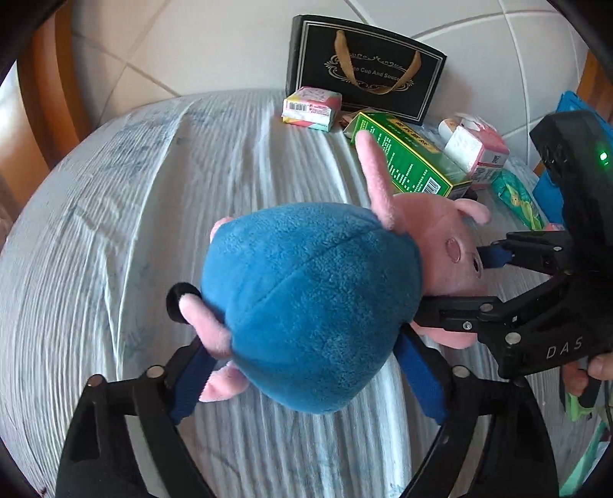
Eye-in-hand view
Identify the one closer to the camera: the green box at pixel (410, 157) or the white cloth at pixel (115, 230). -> white cloth
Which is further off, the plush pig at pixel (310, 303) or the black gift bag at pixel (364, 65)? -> black gift bag
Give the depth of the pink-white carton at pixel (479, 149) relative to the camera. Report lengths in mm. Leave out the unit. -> 200
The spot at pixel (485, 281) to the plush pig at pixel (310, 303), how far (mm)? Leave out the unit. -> 120
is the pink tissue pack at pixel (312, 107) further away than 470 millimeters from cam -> Nope.
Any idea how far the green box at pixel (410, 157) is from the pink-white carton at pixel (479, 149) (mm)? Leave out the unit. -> 100
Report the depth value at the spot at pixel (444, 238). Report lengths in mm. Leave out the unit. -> 113
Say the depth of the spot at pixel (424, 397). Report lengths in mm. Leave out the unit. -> 67
